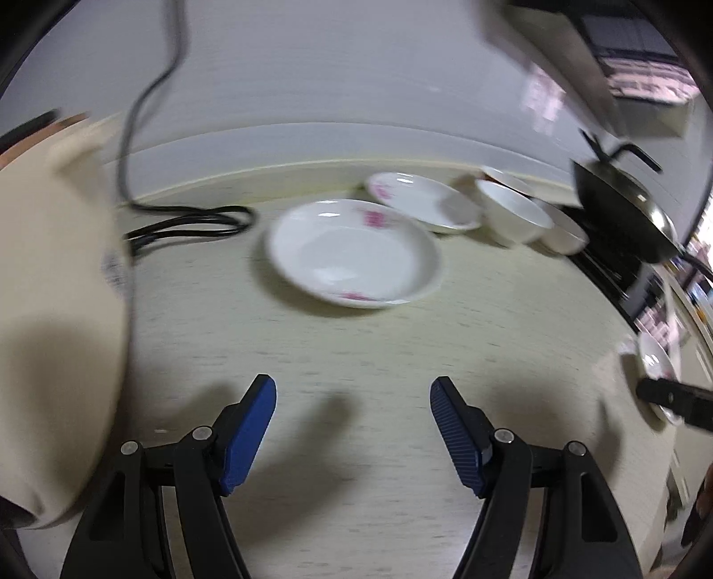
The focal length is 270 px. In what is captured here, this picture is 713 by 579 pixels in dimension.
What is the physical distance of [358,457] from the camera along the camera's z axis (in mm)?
135

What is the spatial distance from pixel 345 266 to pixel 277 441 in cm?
15.5

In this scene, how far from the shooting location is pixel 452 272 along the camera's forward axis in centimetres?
25.9

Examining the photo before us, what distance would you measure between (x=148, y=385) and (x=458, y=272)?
281 millimetres

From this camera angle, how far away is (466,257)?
0.282m

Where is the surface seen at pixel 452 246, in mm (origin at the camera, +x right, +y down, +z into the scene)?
(113, -67, 292)

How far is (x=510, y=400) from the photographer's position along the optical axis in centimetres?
16.9

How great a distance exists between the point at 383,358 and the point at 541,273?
0.264 m

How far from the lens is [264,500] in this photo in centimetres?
11.0

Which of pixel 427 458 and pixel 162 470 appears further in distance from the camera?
pixel 427 458

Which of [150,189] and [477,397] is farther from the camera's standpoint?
[150,189]

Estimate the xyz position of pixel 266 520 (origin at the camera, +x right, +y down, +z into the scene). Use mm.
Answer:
(-43, 108, 103)

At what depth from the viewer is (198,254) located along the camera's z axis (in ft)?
0.742

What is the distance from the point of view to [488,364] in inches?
7.41

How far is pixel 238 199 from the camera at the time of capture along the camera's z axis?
0.288 meters

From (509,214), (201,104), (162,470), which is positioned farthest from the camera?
(509,214)

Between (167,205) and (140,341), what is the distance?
0.169 m

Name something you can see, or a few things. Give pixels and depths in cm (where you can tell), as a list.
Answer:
- floral plate (352, 254): 25.2 cm
- beige appliance (58, 312)
- dark wok (624, 214)
